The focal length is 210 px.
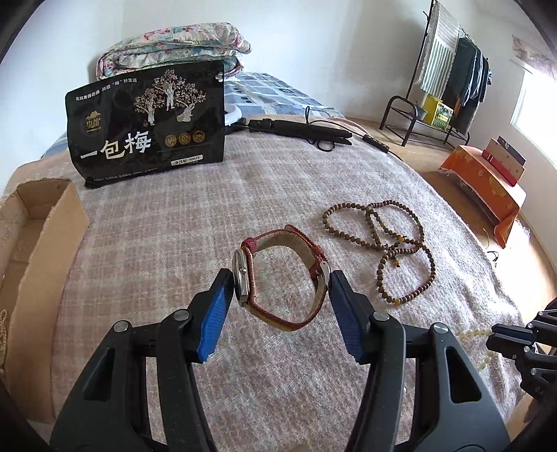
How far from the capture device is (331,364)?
0.133m

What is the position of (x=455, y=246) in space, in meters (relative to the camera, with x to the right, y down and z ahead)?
(0.273, 0.042, 0.246)

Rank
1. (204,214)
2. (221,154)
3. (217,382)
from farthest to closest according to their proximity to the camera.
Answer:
(221,154), (204,214), (217,382)

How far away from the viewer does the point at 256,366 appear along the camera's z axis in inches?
4.95

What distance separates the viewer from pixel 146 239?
0.610ft

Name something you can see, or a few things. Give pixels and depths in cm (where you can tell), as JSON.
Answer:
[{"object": "open cardboard box", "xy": [38, 226]}, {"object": "long brown bead necklace", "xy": [390, 243]}, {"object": "red-strapped watch", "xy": [279, 278], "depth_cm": 18.2}, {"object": "black snack bag", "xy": [146, 129], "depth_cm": 22.5}]

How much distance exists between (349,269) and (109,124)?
1.104ft

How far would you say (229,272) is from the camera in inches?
4.33

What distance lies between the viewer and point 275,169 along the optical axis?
0.994 feet

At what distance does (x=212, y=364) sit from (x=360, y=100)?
6.877ft

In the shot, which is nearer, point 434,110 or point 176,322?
point 176,322

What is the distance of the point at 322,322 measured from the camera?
157mm

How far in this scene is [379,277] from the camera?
0.188m

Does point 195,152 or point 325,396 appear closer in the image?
point 325,396

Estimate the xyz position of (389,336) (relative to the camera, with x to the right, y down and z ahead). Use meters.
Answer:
(0.039, 0.042, 0.061)

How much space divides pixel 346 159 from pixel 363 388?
354 millimetres

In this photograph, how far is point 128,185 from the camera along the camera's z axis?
9.41 inches

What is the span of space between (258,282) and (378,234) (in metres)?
0.155
